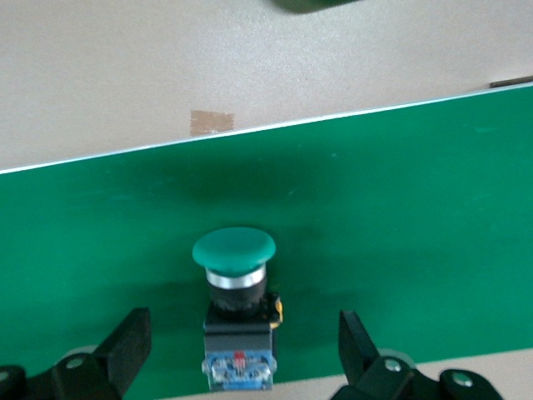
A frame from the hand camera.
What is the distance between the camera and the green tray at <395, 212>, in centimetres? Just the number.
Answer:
16.4
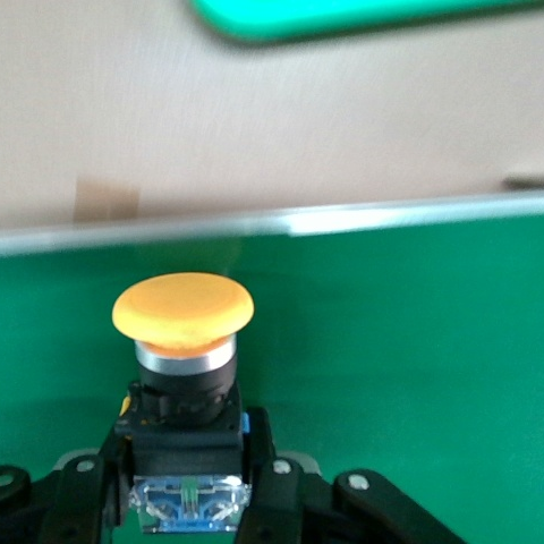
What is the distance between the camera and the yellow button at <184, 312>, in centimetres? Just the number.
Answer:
12.6
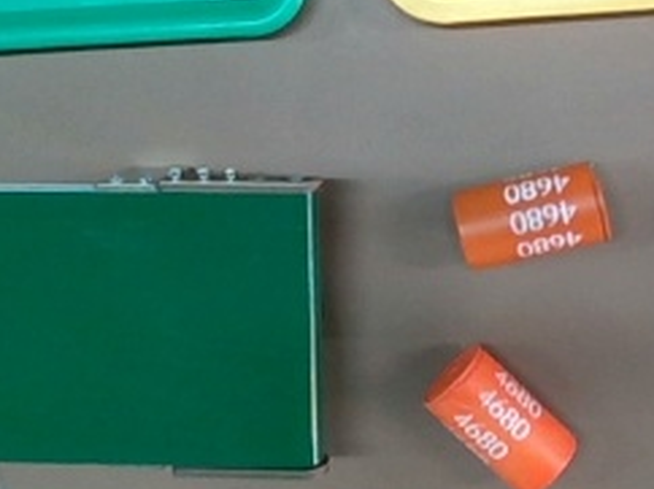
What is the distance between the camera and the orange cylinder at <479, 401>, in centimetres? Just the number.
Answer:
58.1
